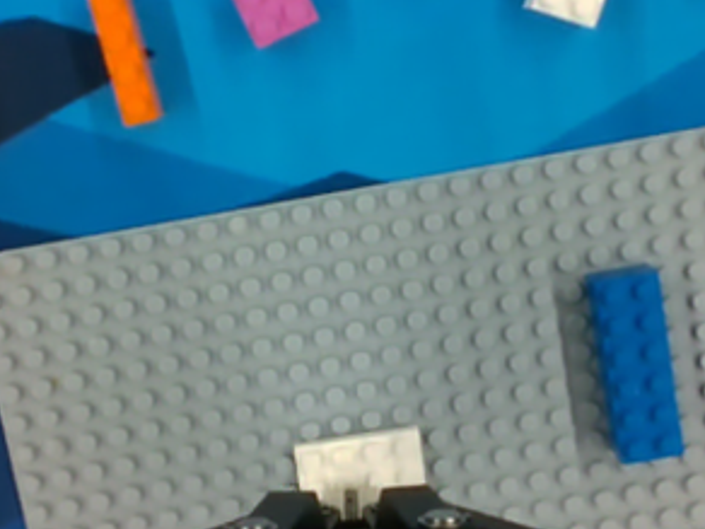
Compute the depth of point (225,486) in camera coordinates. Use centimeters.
28.4 cm
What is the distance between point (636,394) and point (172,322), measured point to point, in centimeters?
11.7 cm
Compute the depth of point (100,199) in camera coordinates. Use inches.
10.7 in
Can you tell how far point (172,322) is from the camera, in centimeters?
27.7 cm
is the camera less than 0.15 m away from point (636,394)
No
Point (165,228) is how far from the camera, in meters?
0.273 m
